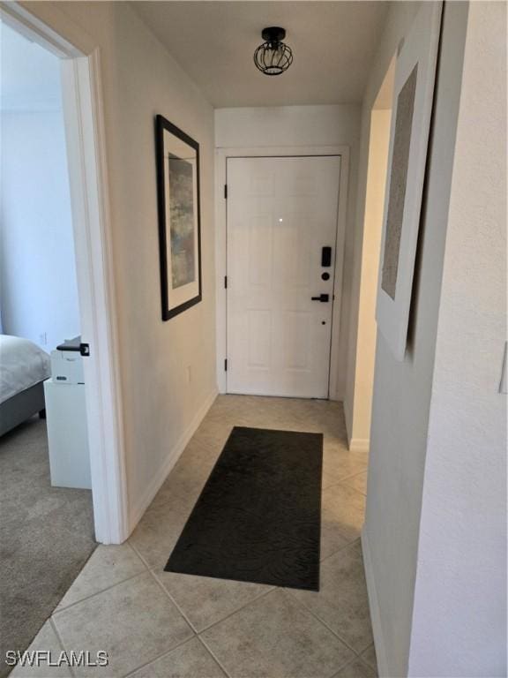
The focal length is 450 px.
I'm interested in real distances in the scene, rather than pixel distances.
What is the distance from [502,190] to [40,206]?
13.8ft

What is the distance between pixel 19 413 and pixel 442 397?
3001mm

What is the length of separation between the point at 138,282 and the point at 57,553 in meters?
1.29

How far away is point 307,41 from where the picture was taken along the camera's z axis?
89.7 inches

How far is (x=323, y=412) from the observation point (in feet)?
12.2

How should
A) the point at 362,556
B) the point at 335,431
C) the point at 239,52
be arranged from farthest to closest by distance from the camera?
1. the point at 335,431
2. the point at 239,52
3. the point at 362,556

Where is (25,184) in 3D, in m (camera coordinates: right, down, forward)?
(-2.11, -1.43, 4.16)

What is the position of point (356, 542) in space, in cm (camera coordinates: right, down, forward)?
(49, 97, 215)

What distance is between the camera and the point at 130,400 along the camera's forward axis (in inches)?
84.8

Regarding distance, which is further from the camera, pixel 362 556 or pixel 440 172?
pixel 362 556

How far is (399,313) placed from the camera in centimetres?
132

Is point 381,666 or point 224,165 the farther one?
point 224,165

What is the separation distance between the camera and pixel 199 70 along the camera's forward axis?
271 centimetres

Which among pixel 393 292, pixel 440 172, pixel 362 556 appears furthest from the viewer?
pixel 362 556

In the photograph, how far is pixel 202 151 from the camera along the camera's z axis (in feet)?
10.8

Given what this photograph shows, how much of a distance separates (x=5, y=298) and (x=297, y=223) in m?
2.93

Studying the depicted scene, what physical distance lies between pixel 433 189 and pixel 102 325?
4.51 ft

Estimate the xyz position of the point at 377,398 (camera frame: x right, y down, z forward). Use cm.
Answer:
(52, 25, 192)

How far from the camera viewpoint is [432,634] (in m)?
1.15

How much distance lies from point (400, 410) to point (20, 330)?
4148 millimetres

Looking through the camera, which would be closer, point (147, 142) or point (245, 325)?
point (147, 142)

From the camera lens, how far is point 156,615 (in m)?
1.72

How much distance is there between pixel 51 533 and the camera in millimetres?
2178
